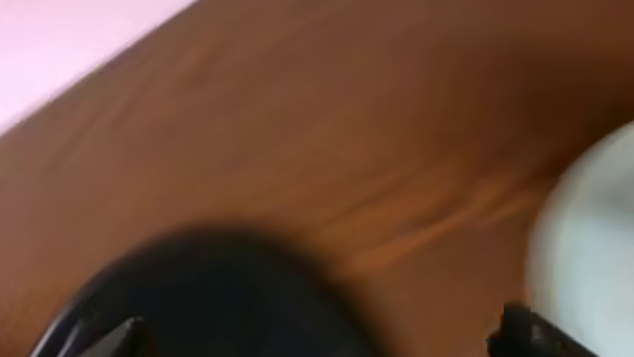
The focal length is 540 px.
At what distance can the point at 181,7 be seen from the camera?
0.569 meters

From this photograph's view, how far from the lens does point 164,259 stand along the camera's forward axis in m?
0.445

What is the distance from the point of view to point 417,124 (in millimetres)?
380

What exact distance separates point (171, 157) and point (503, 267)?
0.999ft

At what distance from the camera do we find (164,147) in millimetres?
500

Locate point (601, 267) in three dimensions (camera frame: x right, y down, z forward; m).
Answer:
(0.152, 0.047, 0.291)

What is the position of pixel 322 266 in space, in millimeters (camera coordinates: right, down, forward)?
(4, 60, 378)

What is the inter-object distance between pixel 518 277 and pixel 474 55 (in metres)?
0.157

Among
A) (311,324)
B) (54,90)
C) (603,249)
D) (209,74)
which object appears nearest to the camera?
(603,249)

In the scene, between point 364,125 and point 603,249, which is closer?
point 603,249

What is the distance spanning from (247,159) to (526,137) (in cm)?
21.6

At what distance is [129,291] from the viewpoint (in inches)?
17.62

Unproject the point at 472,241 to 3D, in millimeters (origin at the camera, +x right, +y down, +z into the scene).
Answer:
(95, 38, 333)

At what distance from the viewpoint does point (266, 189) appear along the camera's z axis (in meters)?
0.424

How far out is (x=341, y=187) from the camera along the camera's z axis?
392 millimetres

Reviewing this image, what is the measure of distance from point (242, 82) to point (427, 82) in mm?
173

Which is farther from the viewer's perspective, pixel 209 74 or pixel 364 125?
pixel 209 74

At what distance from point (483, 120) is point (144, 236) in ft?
0.974

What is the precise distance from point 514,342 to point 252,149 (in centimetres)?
37.1

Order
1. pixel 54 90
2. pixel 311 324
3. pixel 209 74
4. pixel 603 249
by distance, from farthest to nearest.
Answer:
pixel 54 90 → pixel 209 74 → pixel 311 324 → pixel 603 249

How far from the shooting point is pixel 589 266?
29.1cm

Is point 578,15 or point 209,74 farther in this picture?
point 209,74

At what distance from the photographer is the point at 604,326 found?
11.05 inches
